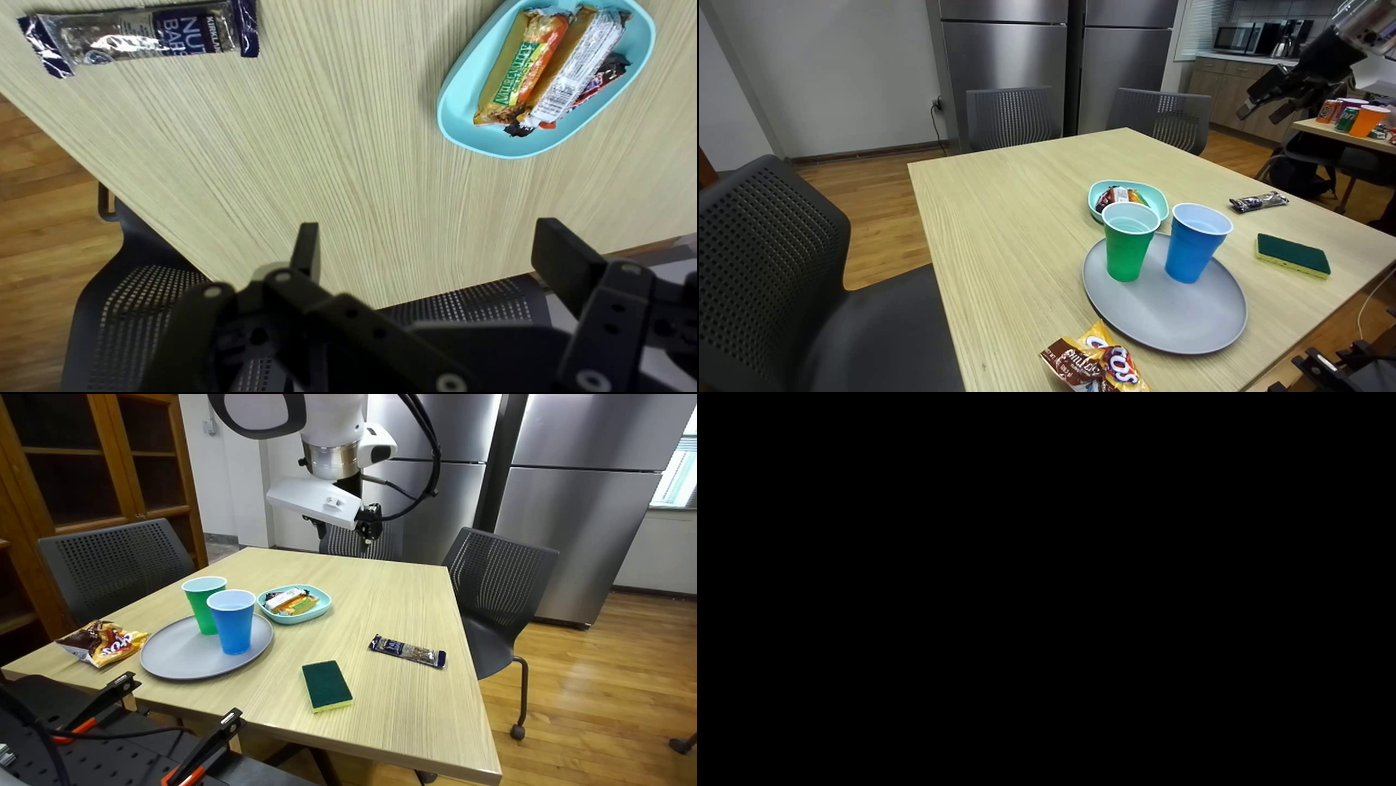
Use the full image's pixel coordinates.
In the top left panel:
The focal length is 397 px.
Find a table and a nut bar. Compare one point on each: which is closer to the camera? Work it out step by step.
Table: pixel (348, 136), depth ≈ 43.5 cm
Nut bar: pixel (142, 32), depth ≈ 29.2 cm
Compare the depths: 29.2 < 43.5
Answer: nut bar
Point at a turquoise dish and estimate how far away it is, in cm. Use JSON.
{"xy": [462, 114], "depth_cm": 43.2}
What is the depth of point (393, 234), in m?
0.606
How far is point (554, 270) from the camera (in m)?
0.144
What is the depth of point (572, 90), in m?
0.380
